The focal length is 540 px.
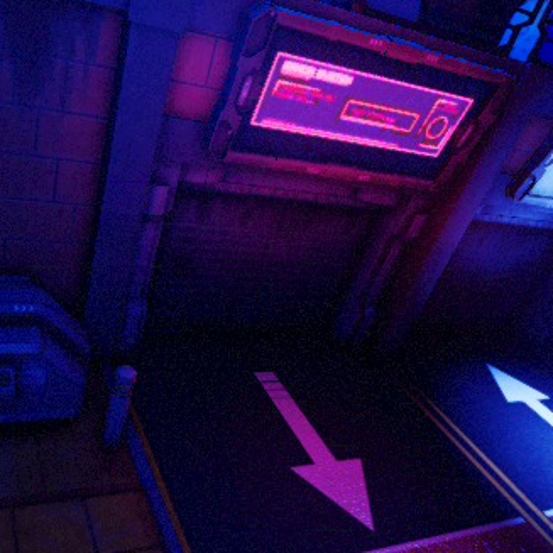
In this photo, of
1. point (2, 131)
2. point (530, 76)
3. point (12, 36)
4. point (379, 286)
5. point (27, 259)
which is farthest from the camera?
point (379, 286)

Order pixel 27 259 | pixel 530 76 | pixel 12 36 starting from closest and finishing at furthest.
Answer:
pixel 12 36, pixel 27 259, pixel 530 76

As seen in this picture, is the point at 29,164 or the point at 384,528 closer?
the point at 29,164

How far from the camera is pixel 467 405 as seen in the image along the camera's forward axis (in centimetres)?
966

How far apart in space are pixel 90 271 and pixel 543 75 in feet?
21.2

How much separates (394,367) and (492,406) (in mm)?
1742

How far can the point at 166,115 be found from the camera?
6174mm

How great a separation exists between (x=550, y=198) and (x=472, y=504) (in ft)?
16.5

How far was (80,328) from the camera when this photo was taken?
593 centimetres

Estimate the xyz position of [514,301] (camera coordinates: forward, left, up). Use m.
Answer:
(12.71, -4.99, -0.66)

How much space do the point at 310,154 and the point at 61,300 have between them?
361 cm

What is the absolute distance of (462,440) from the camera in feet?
28.4

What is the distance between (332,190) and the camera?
27.9 ft

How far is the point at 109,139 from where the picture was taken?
230 inches

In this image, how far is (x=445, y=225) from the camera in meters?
8.94

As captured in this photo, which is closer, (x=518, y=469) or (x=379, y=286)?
(x=518, y=469)

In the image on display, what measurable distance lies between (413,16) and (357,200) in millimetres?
2453

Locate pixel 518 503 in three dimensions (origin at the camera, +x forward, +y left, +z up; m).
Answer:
(7.76, -3.26, -3.17)

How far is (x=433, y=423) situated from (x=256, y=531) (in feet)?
13.4

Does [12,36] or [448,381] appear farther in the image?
[448,381]

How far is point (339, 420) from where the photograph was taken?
8.05 meters

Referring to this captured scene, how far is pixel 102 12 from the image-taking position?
5400 mm

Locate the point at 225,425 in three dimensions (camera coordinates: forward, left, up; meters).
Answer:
(7.08, 0.71, -2.02)
